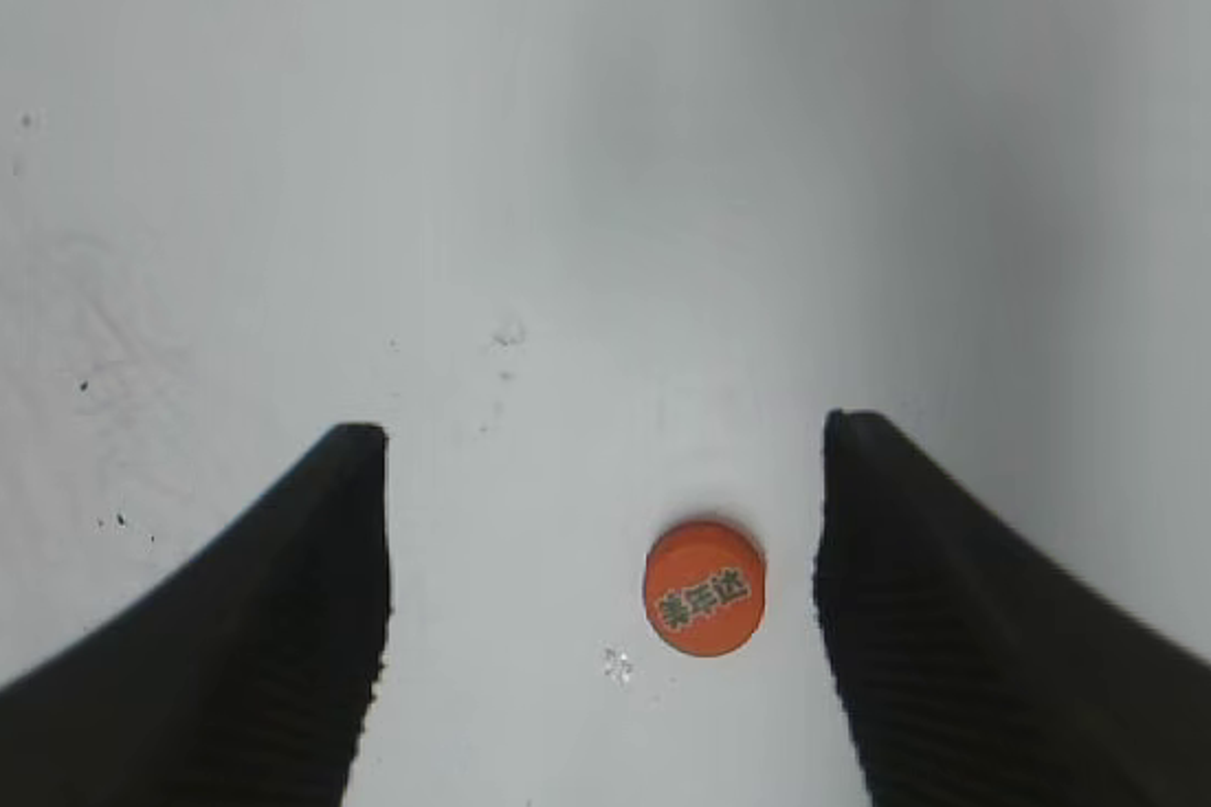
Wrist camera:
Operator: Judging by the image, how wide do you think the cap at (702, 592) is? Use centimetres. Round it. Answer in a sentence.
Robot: The width across the cap at (702, 592) works out to 3 centimetres.
